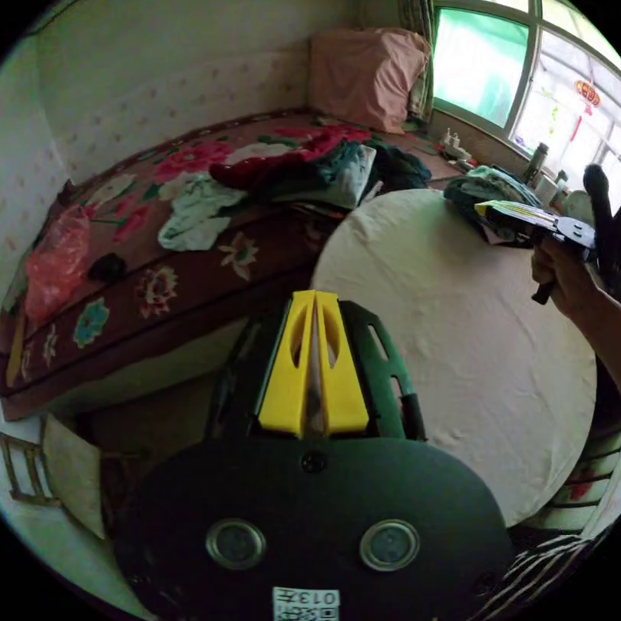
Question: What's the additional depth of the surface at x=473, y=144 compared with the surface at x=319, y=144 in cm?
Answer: The surface at x=473, y=144 is 38.4 cm farther back.

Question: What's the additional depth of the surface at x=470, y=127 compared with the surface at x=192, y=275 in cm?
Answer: The surface at x=470, y=127 is 39.1 cm farther back.

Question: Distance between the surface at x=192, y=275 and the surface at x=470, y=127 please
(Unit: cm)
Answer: The distance is about 213.9 cm.

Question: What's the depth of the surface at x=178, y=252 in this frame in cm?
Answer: 66.8 cm or so.

